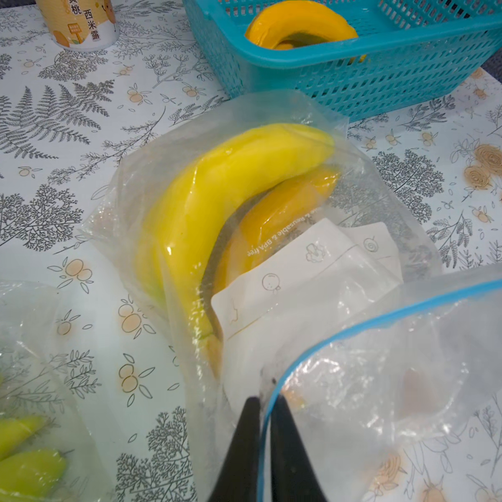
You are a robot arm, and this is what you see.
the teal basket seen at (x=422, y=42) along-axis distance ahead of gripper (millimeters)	195
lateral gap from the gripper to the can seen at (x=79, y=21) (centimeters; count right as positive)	-19.1
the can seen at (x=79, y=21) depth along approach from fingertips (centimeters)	30.3
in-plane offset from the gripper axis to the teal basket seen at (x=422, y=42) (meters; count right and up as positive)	[0.123, 0.122]
